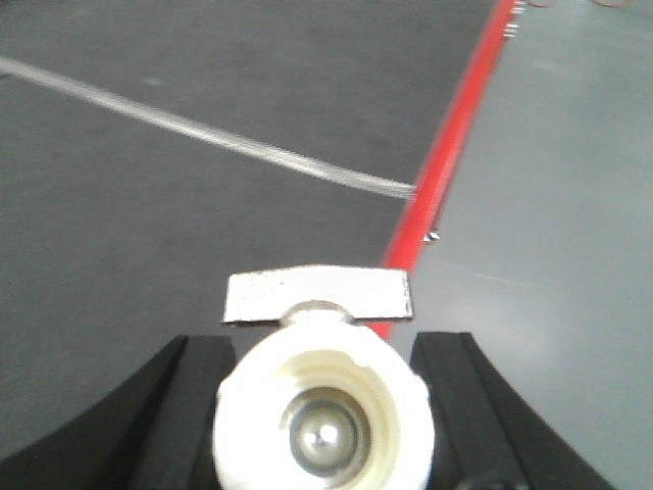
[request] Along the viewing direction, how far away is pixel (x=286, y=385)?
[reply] Approximately 0.100 metres.
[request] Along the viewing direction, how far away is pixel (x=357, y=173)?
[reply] Approximately 0.701 metres.
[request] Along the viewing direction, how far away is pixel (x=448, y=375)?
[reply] Approximately 0.099 metres.
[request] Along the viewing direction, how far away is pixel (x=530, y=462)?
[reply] Approximately 0.078 metres.
